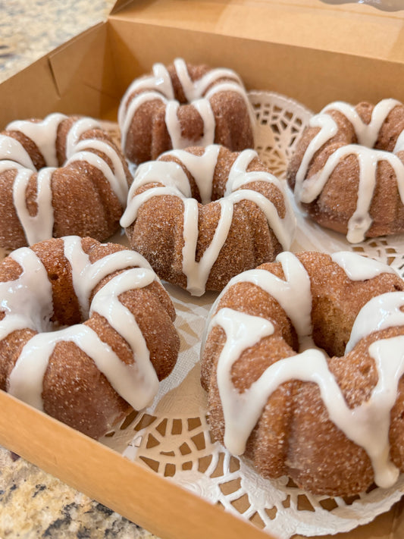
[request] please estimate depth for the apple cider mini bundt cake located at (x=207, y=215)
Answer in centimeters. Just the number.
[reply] 41.8
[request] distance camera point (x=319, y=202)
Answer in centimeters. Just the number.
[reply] 46.3
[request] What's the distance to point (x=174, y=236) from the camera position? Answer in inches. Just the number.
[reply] 16.5
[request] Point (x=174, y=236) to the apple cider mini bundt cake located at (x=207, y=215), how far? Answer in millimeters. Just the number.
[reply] 21
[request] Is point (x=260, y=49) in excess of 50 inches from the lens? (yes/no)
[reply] No
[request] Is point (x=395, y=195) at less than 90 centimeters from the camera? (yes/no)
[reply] Yes
